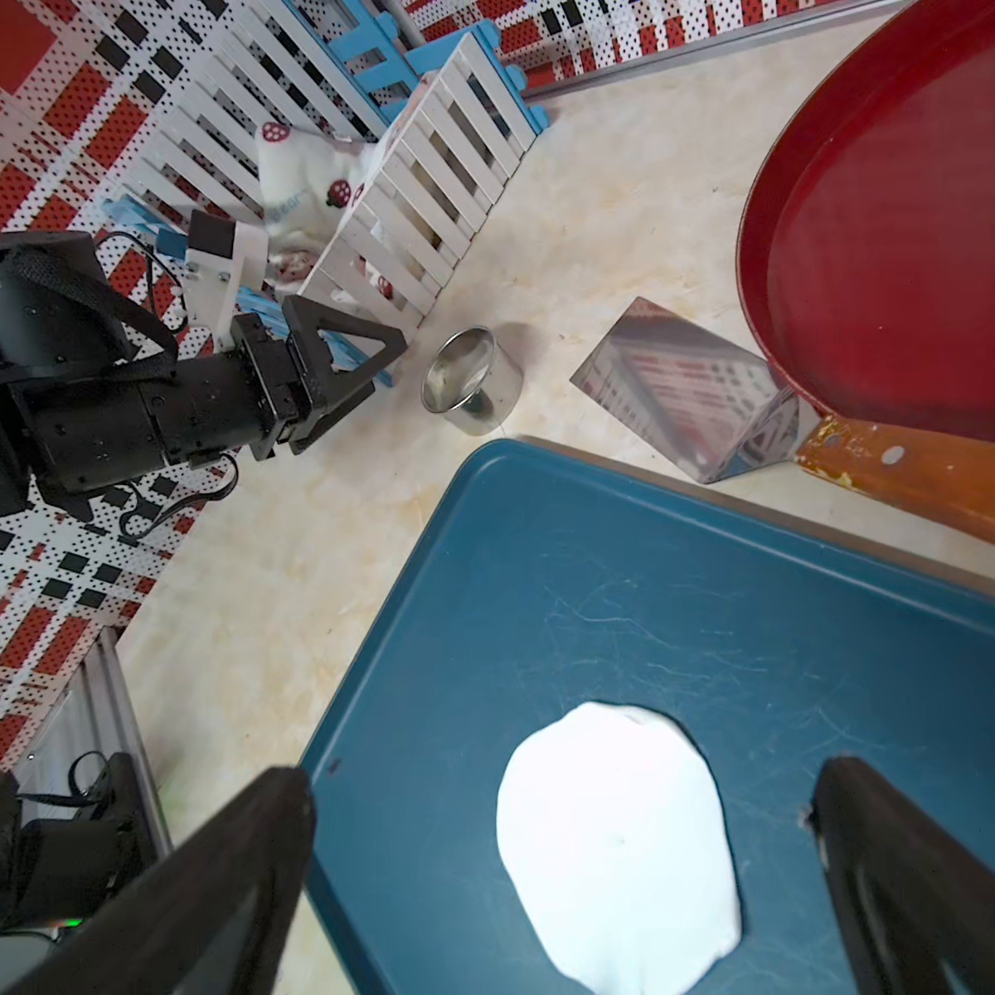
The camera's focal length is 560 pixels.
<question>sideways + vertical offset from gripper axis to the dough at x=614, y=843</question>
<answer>2.5 cm to the right; 14.1 cm down</answer>
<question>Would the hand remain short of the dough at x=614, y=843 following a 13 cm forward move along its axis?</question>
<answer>no</answer>
